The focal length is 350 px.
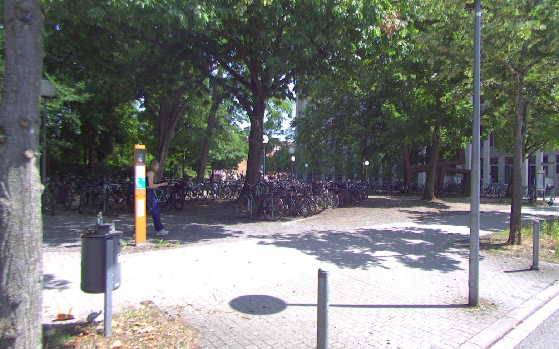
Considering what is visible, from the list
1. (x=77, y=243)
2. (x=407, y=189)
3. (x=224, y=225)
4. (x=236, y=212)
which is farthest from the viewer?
(x=407, y=189)

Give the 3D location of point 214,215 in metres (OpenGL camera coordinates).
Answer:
(-2.10, -1.28, -11.42)

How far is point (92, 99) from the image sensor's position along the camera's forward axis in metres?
19.6

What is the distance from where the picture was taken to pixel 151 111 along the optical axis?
24.5 meters

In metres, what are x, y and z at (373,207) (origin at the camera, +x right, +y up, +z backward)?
(4.19, -1.38, -15.66)

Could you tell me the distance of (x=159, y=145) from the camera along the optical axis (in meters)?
22.9

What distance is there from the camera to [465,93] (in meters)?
8.72

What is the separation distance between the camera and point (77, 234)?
738 cm

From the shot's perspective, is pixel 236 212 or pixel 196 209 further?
pixel 196 209

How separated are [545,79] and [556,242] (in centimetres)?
385

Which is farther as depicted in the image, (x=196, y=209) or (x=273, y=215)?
(x=196, y=209)

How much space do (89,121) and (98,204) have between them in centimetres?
1016

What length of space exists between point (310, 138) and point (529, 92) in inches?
1159

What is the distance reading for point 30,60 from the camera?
2039mm

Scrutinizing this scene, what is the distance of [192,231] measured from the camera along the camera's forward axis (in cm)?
817

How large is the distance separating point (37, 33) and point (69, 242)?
5.49 m

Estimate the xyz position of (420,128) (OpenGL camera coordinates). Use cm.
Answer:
(740, 232, -1853)

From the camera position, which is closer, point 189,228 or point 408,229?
point 189,228

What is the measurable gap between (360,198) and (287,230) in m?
13.6

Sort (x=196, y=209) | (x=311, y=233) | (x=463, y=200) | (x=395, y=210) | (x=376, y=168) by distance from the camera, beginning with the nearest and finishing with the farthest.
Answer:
(x=311, y=233), (x=196, y=209), (x=395, y=210), (x=463, y=200), (x=376, y=168)

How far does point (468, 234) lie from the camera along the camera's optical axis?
28.9 feet

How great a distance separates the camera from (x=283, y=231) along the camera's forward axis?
855 cm

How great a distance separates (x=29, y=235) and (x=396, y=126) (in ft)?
53.6
